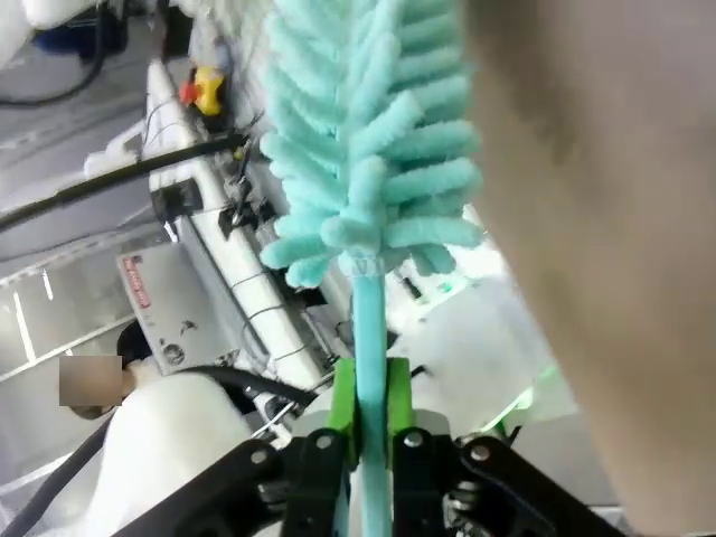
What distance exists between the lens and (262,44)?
1.972 ft

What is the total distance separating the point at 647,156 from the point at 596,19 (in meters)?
0.069

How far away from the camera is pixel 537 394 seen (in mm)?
410

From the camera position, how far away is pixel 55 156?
109.77 inches

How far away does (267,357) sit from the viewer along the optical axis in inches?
32.39

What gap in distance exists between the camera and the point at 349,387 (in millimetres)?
122

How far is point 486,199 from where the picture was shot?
0.235 m

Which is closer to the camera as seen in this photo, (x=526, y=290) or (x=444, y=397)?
(x=526, y=290)

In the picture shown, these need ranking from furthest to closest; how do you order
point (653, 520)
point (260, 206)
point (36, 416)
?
point (36, 416), point (260, 206), point (653, 520)

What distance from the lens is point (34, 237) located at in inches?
95.31

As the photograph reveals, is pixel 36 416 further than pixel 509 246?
Yes

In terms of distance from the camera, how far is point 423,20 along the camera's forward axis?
98 mm

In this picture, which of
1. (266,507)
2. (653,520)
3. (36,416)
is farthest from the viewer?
(36,416)

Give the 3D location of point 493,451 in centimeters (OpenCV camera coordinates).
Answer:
(3.3, 4.2, 8.8)

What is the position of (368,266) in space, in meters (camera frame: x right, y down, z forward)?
(0.003, -0.003, 0.108)

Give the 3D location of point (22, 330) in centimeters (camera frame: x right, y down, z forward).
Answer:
(-230.6, 36.9, 207.7)

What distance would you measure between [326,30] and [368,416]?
115 millimetres

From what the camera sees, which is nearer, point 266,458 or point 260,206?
point 266,458

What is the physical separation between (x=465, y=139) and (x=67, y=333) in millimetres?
2951

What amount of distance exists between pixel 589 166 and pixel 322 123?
0.476ft

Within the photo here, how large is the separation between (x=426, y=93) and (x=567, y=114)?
0.390 ft

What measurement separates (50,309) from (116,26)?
76.44 inches

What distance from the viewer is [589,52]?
0.487ft
